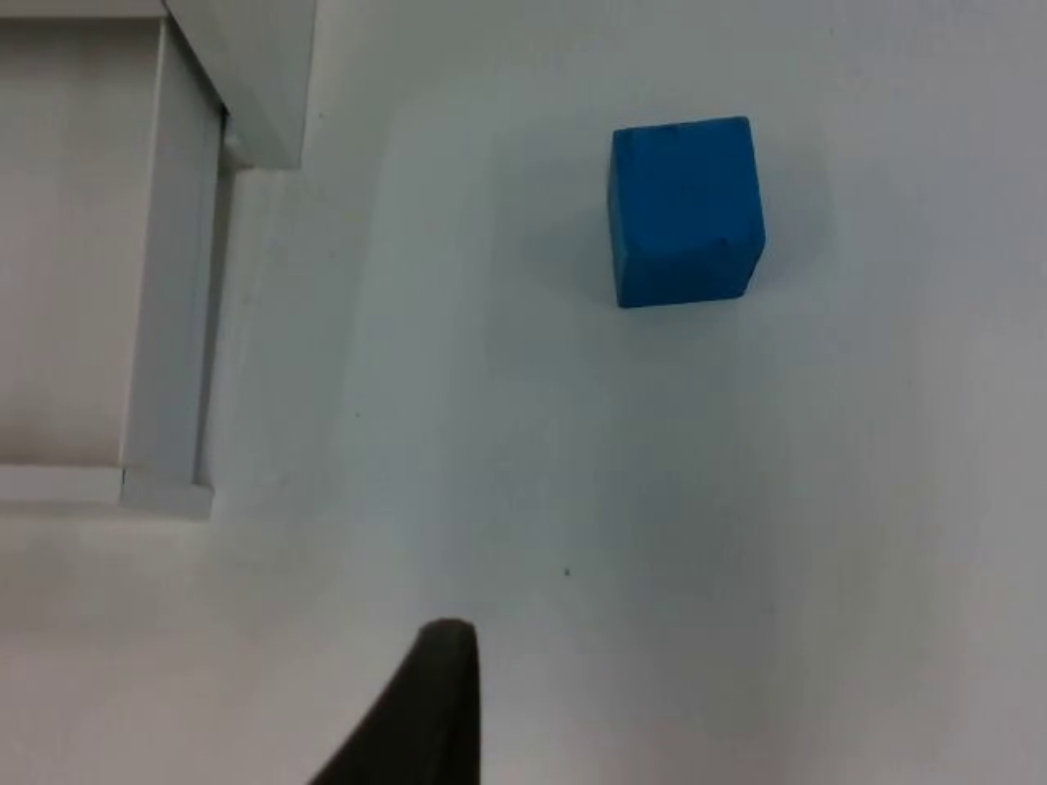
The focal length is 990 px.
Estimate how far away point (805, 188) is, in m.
0.404
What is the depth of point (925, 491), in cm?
36.4
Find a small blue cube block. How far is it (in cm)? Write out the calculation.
Position in the image: (689, 237)
Edges: (678, 124), (694, 302)
Apparent size = √((694 − 678)² + (302 − 124)²) = 179 px
Real size ≈ 6.7 cm
Depth = focal length × real size ÷ apparent size = 990 × 6.7 ÷ 179 = 37.1 cm
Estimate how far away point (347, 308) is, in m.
0.399
